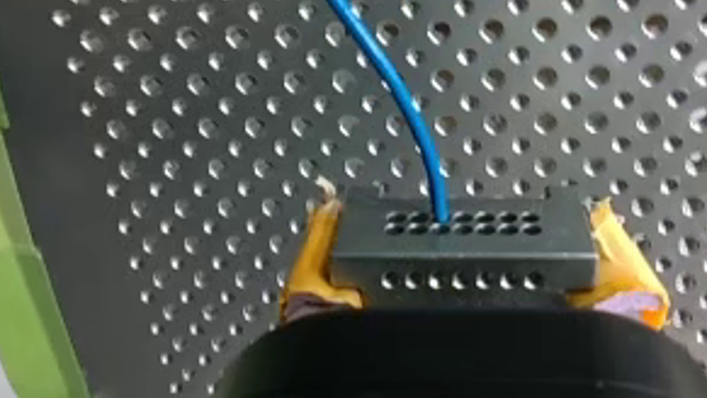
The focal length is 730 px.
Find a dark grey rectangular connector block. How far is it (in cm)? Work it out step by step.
Position in the image: (506, 258)
Edges: (334, 247), (594, 247)
Span in pixels = 594 - 334 = 260 px
True span: about 4.0 cm
Distance from the camera = focal length * true span / span in pixels = 730 * 4.0 / 260 = 11.2 cm
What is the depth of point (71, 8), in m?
0.289
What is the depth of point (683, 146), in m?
0.293
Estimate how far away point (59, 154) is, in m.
0.321
